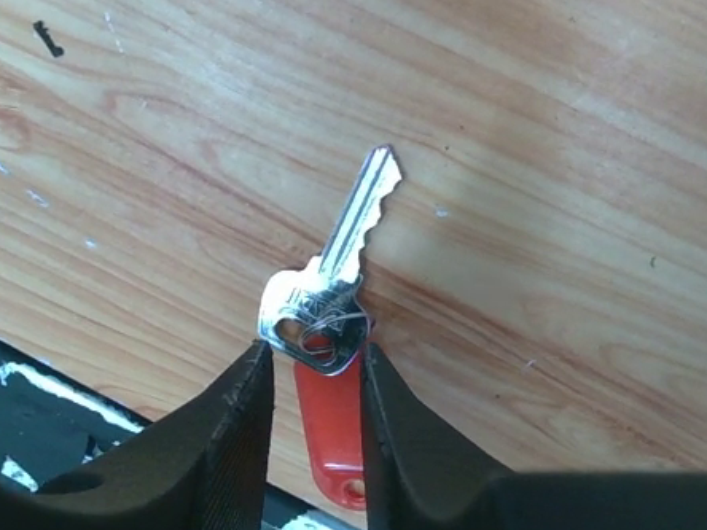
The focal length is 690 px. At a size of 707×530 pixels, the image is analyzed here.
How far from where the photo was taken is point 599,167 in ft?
0.45

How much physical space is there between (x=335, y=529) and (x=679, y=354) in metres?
0.10

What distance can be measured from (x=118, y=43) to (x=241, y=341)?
72mm

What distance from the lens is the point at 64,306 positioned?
0.17 meters

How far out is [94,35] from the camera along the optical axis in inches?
5.74

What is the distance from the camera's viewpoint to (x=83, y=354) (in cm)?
17.5

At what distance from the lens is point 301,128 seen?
14.4cm

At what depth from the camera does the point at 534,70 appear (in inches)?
5.19

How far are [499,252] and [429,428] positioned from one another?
0.06 meters

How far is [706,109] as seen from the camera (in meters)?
0.13

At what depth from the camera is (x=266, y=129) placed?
0.477 ft

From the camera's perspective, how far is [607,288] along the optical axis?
14.3cm

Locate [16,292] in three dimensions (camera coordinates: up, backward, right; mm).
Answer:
(-7, -172, -86)

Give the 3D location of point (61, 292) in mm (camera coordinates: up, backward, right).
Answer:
(-7, -170, -73)

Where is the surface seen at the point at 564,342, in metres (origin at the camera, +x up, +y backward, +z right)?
(-0.017, -0.149, 0.046)

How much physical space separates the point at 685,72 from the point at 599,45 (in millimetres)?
16

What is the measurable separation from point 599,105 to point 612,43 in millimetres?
11

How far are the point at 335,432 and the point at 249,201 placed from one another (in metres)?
0.06
